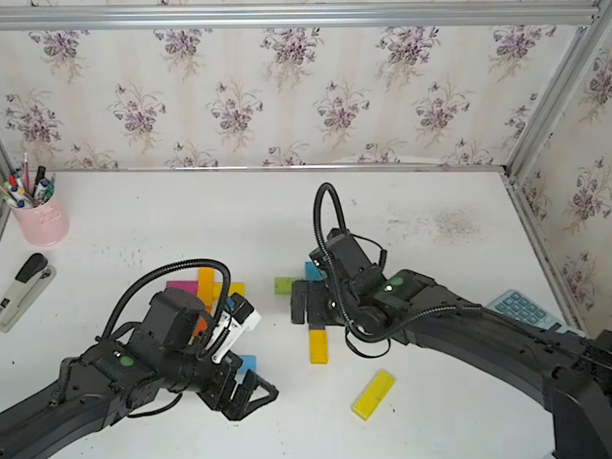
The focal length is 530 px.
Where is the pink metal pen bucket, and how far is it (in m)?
(46, 225), 1.046 m
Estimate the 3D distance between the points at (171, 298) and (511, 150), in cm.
96.4
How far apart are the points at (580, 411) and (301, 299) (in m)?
0.422
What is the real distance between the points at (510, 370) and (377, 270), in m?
0.214
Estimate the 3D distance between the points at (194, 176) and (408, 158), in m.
0.515
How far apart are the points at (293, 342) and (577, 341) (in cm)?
52.8
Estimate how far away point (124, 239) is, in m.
1.110
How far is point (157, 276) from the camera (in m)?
0.620
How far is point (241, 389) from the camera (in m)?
0.697
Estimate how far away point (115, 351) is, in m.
0.621
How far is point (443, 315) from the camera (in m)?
0.575
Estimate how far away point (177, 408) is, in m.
0.728
